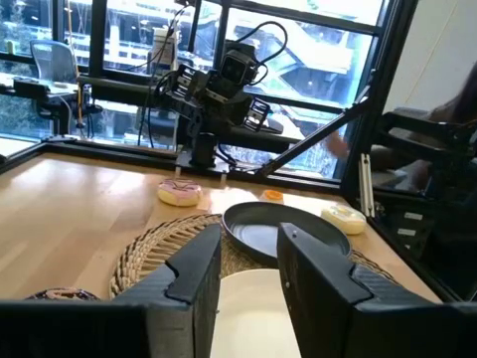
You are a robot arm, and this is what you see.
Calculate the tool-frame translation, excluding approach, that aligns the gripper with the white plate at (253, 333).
2.0 centimetres to the right; 18.9 centimetres down
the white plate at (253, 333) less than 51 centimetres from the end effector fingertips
yep
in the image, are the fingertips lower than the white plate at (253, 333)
nope
